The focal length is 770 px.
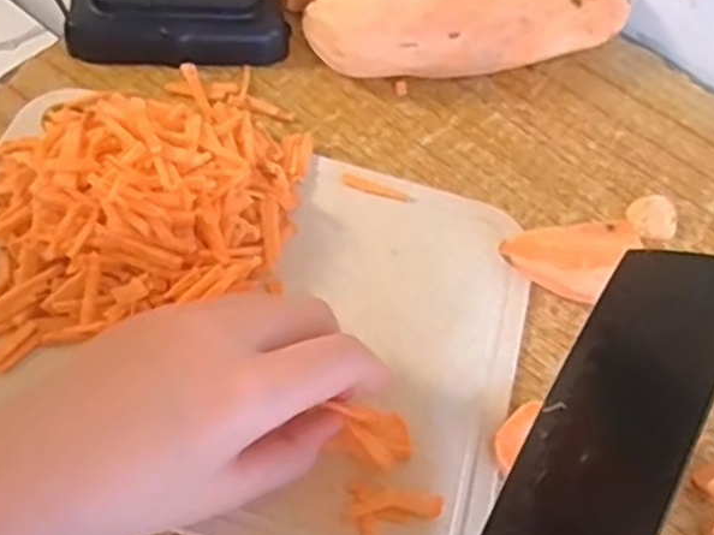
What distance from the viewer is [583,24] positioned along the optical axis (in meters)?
0.37

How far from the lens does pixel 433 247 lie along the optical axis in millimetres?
335

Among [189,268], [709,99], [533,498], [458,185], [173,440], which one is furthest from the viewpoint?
[709,99]

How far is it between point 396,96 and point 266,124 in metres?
0.07

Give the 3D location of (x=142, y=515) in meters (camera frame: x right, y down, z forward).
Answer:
(-0.064, 0.074, 0.225)

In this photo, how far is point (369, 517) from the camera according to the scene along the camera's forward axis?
273mm

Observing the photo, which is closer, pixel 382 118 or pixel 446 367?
pixel 446 367

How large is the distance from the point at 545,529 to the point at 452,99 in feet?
0.69

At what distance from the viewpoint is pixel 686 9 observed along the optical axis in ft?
1.25

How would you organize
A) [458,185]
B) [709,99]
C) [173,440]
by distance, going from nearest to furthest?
[173,440] < [458,185] < [709,99]

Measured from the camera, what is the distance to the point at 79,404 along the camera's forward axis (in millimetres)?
222

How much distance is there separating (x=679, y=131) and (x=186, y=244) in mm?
246

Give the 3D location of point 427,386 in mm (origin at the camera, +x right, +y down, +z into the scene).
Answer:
(28, 47, 303)

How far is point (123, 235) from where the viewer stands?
0.28 m

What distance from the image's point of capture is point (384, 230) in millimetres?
337

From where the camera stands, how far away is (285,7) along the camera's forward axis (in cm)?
38.4

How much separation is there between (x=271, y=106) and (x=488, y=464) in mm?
188

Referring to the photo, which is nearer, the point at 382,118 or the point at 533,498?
the point at 533,498

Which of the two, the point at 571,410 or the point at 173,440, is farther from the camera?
the point at 571,410

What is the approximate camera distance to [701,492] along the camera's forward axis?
11.69 inches

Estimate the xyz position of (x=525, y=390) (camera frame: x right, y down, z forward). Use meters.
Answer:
(0.068, 0.050, 0.310)

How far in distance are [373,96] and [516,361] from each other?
146mm

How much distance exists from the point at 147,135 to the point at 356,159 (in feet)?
0.34
